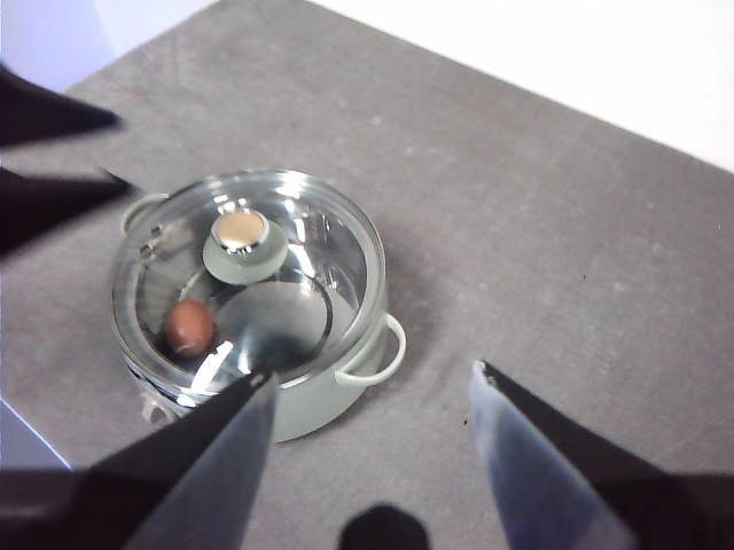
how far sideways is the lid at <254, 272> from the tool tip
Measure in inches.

3.9 in left

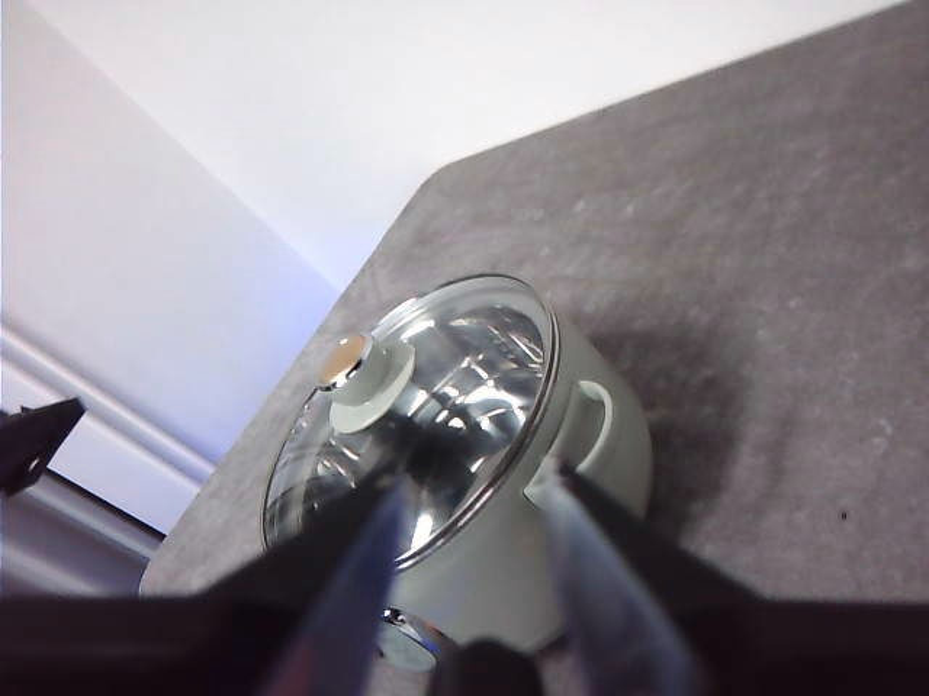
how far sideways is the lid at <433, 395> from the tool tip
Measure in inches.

1.3 in left

